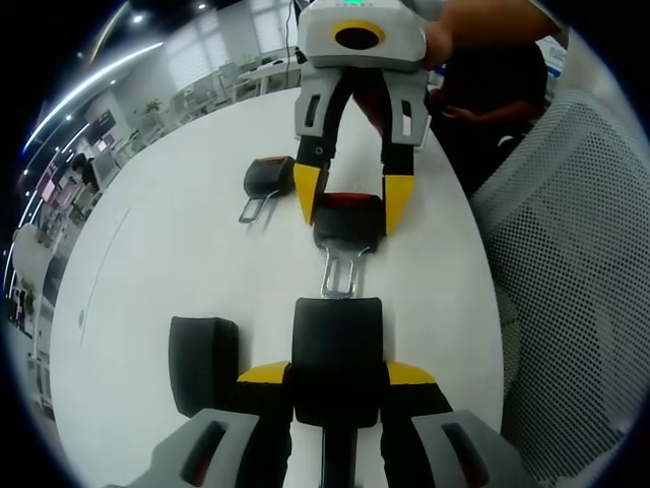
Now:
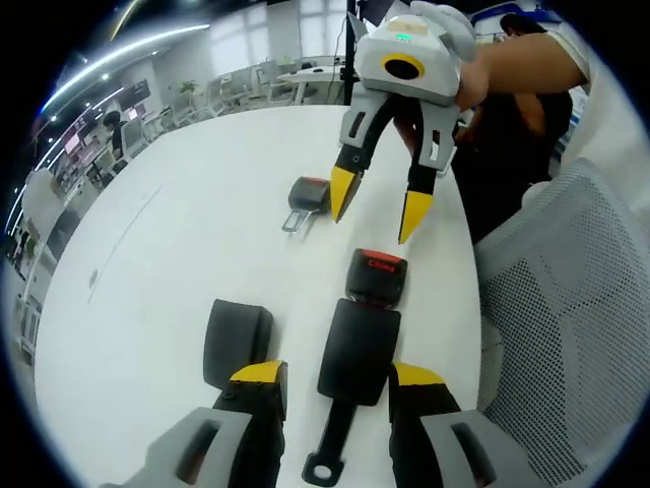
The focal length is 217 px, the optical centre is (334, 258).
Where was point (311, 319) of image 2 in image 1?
[280, 322]
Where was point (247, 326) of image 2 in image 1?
[204, 343]
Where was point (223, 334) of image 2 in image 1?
[184, 355]
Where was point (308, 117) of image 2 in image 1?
[264, 105]
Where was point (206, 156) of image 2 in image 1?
[167, 167]
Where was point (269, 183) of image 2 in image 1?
[226, 177]
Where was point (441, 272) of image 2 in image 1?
[434, 237]
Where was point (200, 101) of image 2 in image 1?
[166, 117]
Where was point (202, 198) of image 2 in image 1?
[163, 210]
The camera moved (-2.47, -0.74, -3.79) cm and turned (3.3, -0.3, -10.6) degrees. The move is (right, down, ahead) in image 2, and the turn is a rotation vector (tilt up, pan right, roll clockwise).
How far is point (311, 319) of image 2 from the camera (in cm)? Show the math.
Match in image 1: (280, 322)
Lens distortion: small
Corrected for the turn = (280, 322) rotated by (-3.3, 0.3, 10.6) degrees = (268, 324)
Shift in x = 268 - 311 = -43 px
Pixels from centre = 268 - 334 = -66 px
Depth = (focal length * move right - pixels from centre * move ahead) / shift = (217 * (-2.47) - (-66) * (-3.79)) / (-43) = (-535.99 - 250.14) / (-43) = -786.13 / (-43) = 18.3 cm
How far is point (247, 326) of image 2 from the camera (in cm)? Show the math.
Match in image 1: (204, 343)
Lens distortion: too large to triangulate
Depth by eye: about 14.6 cm
